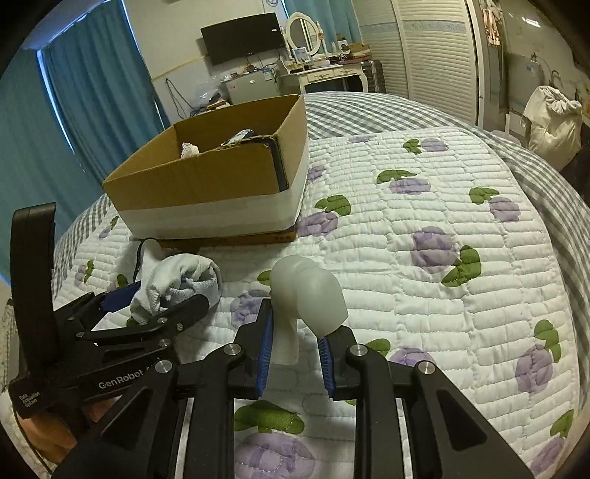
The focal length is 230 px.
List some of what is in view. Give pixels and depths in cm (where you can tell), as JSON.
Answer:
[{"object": "soft white mushroom-shaped toy", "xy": [310, 295], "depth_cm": 9.4}, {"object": "white bag", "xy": [553, 122]}, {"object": "box", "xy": [207, 177], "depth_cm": 17.0}, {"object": "white quilt", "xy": [424, 295], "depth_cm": 15.0}]

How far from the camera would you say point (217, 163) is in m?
0.161

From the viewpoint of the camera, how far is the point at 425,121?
1.038ft

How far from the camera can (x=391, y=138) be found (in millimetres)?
309

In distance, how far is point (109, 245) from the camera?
29.7 centimetres

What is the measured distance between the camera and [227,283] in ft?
0.662

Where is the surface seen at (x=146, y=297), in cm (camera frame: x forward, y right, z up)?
(15.1, -11.7, -4.0)

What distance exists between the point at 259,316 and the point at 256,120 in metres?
0.293

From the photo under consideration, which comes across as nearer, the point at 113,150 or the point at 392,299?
the point at 392,299

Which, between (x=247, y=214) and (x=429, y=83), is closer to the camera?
(x=247, y=214)

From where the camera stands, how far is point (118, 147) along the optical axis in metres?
1.503

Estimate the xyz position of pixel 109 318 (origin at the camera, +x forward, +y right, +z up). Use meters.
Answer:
(0.205, -0.231, -0.090)

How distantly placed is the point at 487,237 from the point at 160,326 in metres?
0.269

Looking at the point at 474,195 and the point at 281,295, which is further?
the point at 474,195

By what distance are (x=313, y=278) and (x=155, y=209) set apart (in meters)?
0.187

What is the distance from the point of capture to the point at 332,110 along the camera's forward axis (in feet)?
1.394

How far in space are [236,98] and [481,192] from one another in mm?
1827

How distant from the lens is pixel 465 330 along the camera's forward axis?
0.407 feet
